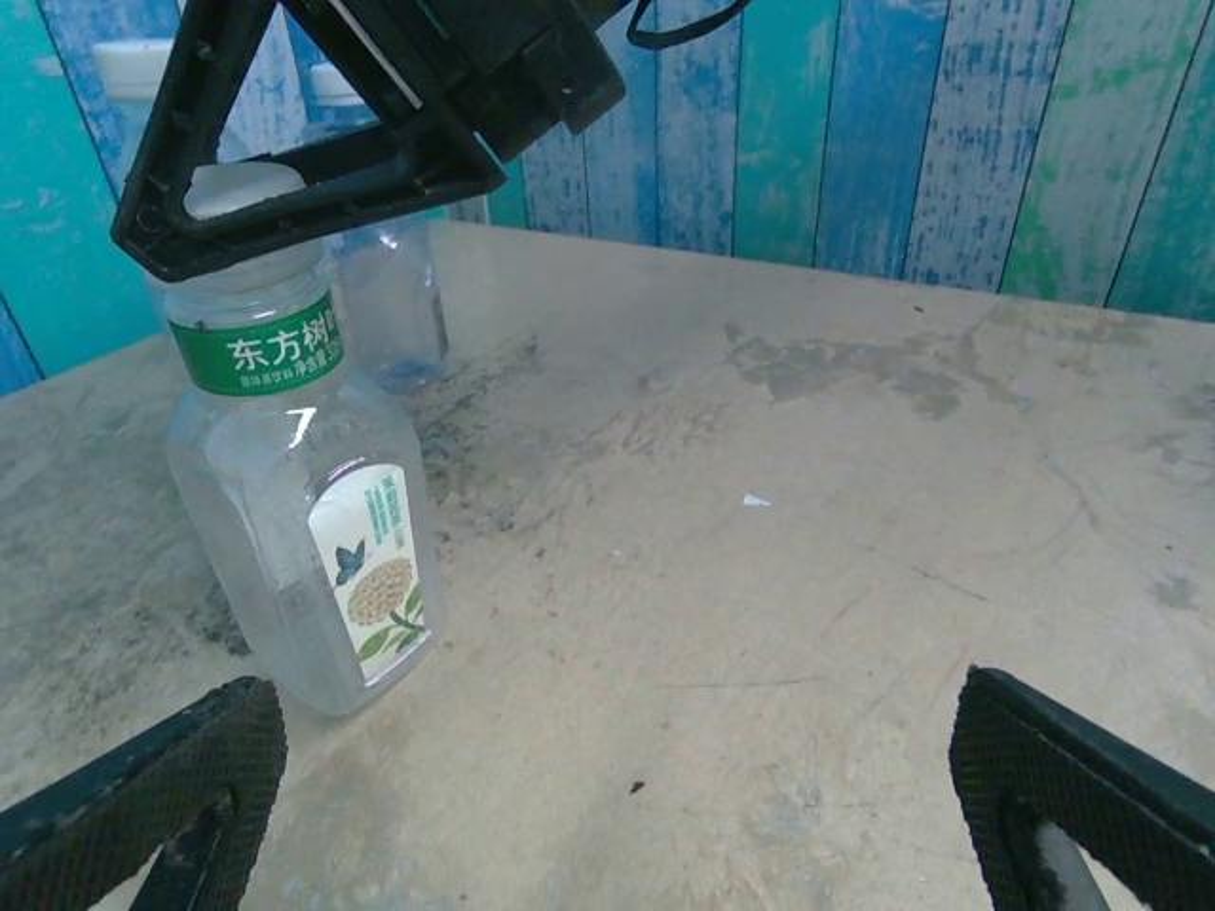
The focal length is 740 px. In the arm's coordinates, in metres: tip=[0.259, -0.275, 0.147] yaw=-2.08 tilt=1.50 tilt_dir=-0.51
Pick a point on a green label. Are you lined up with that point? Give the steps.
Green label: pixel (262, 359)
Where the gripper would land if it went straight down: below the picture
Error right in the picture ≈ -0.088 m
Error up in the picture ≈ 0.107 m
Picture right, in the arm's axes = (cos(yaw), sin(yaw)) = (cos(-2.08), sin(-2.08)) = (-0.487, -0.873)
Picture up, in the arm's axes = (-sin(yaw), cos(yaw)) = (0.873, -0.487)
Move = error right × picture right + error up × picture up = -0.088 × (-0.487, -0.873) + 0.107 × (0.873, -0.487) = (0.136, 0.025) m
Goal = tip + move = (0.259, -0.275) + (0.136, 0.025) = (0.395, -0.250) m
Distance to move = √(0.136² + 0.025²) = 0.138 m
Lined up (within 0.02 m)? 0.138 ≥ 0.02, so no
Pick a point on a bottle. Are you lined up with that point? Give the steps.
Bottle: pixel (293, 454)
Where the gripper would land if it went straight down: below the picture
Error right in the picture ≈ -0.086 m
Error up in the picture ≈ 0.103 m
Picture right, in the arm's axes = (cos(yaw), sin(yaw)) = (cos(-2.08), sin(-2.08)) = (-0.487, -0.873)
Picture up, in the arm's axes = (-sin(yaw), cos(yaw)) = (0.873, -0.487)
Move = error right × picture right + error up × picture up = -0.086 × (-0.487, -0.873) + 0.103 × (0.873, -0.487) = (0.132, 0.025) m
Goal = tip + move = (0.259, -0.275) + (0.132, 0.025) = (0.391, -0.250) m
Distance to move = √(0.132² + 0.025²) = 0.134 m
Lined up (within 0.02 m)? 0.134 ≥ 0.02, so no
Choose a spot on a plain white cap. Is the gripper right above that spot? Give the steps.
Plain white cap: pixel (133, 65)
Where the gripper would land if it went straight down: below the picture
Error right in the picture ≈ -0.170 m
Error up in the picture ≈ 0.234 m
Picture right, in the arm's axes = (cos(yaw), sin(yaw)) = (cos(-2.08), sin(-2.08)) = (-0.487, -0.873)
Picture up, in the arm's axes = (-sin(yaw), cos(yaw)) = (0.873, -0.487)
Move = error right × picture right + error up × picture up = -0.170 × (-0.487, -0.873) + 0.234 × (0.873, -0.487) = (0.287, 0.034) m
Goal = tip + move = (0.259, -0.275) + (0.287, 0.034) = (0.546, -0.241) m
Distance to move = √(0.287² + 0.034²) = 0.289 m
Lined up (within 0.02 m)? 0.289 ≥ 0.02, so no
